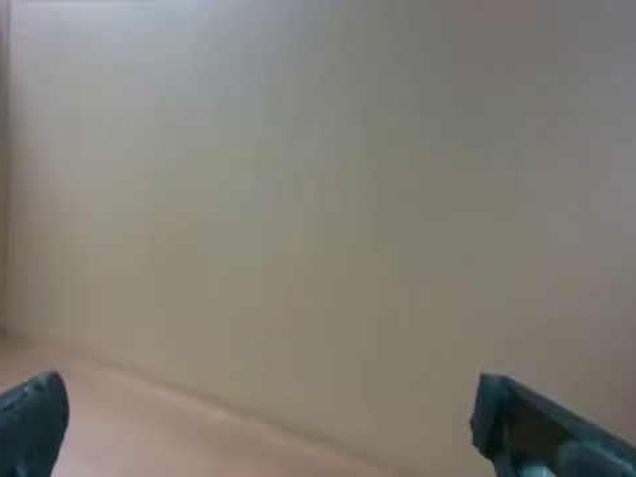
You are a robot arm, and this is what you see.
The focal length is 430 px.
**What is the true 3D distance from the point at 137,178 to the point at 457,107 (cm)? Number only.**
59.4

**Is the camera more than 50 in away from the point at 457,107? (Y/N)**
N

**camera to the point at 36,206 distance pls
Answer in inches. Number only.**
36.3

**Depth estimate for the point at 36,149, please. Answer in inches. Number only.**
35.6

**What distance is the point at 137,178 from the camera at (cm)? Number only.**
82.5

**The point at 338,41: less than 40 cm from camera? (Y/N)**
N

